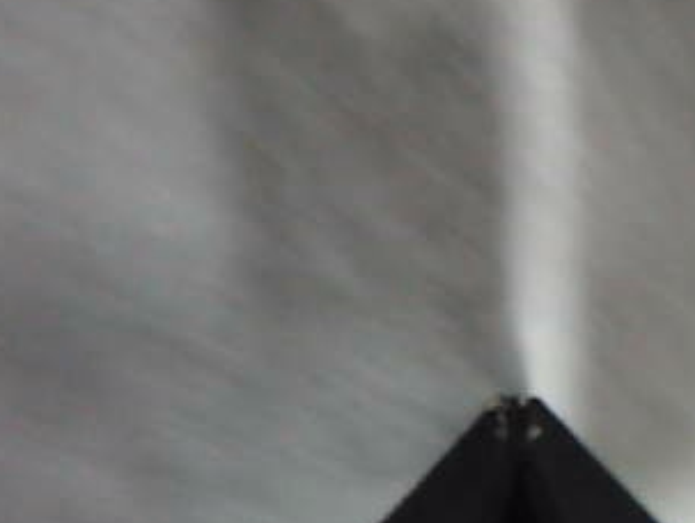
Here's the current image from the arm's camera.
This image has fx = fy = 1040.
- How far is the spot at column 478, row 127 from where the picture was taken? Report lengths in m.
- 0.122m
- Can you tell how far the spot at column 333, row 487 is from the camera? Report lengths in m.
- 0.129m
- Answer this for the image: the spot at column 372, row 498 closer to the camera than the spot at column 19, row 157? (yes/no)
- No
